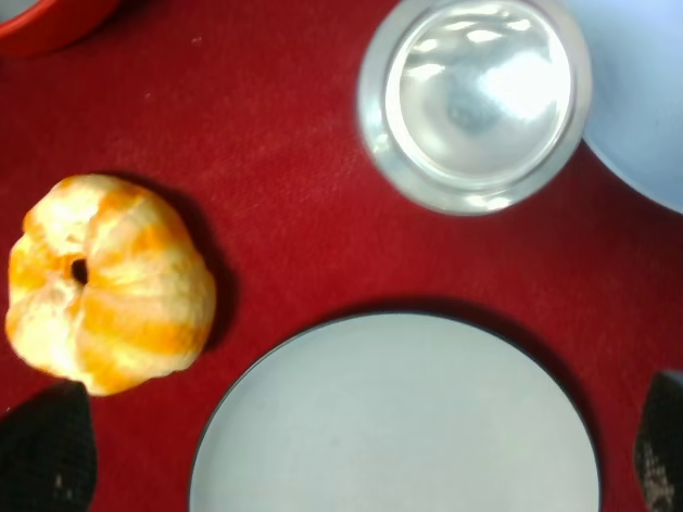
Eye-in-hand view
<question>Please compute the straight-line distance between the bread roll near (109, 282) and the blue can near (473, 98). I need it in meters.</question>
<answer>It's about 0.208m.</answer>
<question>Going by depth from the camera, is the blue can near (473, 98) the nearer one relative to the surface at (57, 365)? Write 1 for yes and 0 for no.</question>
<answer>1</answer>
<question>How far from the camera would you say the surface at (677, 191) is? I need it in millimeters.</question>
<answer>Around 332mm.</answer>
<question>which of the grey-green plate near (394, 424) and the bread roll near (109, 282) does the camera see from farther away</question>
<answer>That would be the grey-green plate.</answer>
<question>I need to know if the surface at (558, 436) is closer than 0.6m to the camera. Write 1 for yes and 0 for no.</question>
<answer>1</answer>
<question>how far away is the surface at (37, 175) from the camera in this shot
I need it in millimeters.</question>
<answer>Roughly 352mm from the viewpoint.</answer>
